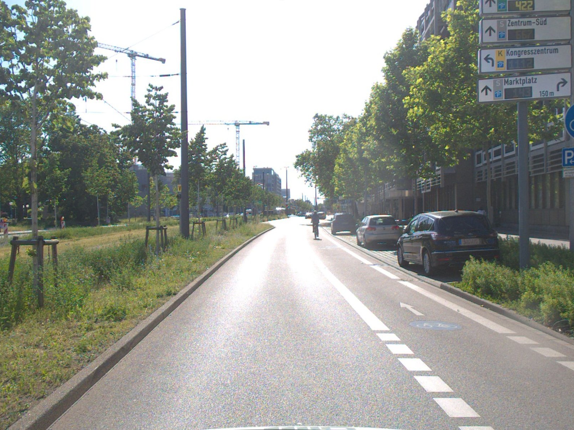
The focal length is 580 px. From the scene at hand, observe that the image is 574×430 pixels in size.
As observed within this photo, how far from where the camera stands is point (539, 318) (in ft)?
29.3

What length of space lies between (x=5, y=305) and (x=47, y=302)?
694 mm

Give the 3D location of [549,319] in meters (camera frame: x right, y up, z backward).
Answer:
(3.95, -1.50, -8.77)

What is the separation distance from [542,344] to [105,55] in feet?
24.8

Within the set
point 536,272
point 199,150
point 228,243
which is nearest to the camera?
point 536,272

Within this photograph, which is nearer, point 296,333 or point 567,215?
point 296,333

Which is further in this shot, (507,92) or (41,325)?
(507,92)

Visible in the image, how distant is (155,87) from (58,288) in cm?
1169

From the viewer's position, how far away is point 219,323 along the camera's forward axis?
8.26 m

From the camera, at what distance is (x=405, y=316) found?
9.19 m

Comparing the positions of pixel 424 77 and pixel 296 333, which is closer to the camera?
pixel 296 333

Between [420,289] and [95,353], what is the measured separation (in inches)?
326

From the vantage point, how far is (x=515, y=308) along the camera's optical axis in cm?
965

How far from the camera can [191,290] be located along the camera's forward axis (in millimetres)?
11158

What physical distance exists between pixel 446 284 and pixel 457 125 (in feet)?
26.6

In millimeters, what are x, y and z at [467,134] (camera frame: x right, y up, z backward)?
(5690, 2413, -18296)

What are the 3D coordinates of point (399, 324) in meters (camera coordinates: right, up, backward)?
(1.64, -1.52, -8.51)

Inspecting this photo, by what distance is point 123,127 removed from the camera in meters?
18.2

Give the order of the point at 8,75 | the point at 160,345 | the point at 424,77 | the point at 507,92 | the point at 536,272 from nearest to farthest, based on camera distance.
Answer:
the point at 160,345, the point at 8,75, the point at 536,272, the point at 507,92, the point at 424,77

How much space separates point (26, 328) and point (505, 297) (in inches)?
317

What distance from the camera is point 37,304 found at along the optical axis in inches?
340

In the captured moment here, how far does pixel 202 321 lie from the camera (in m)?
8.41

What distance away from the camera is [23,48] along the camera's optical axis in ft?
31.0
